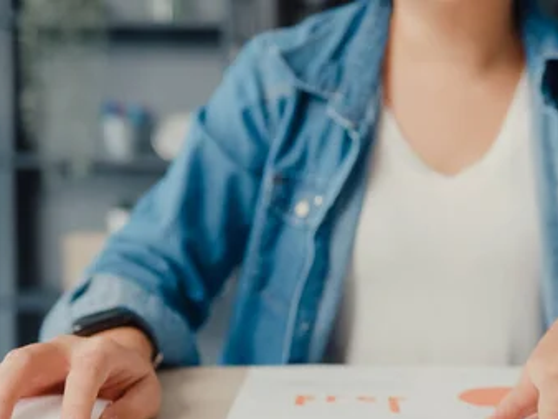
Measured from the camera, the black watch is 28.0 inches away.
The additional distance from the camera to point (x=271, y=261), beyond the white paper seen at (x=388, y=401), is 10.0 inches.
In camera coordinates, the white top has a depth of 34.7 inches.
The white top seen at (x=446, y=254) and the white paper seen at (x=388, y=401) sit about 10.0 inches from each other.
